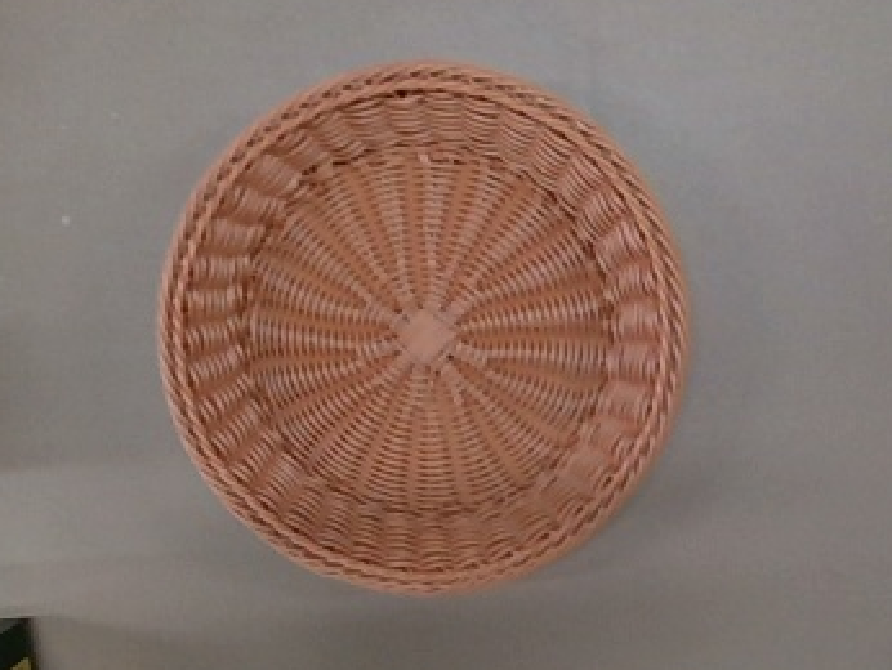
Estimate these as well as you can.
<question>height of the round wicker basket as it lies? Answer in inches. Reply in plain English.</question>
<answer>It's 2.1 inches tall.</answer>
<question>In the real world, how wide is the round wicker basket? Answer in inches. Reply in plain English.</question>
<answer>Probably around 11.4 inches.</answer>
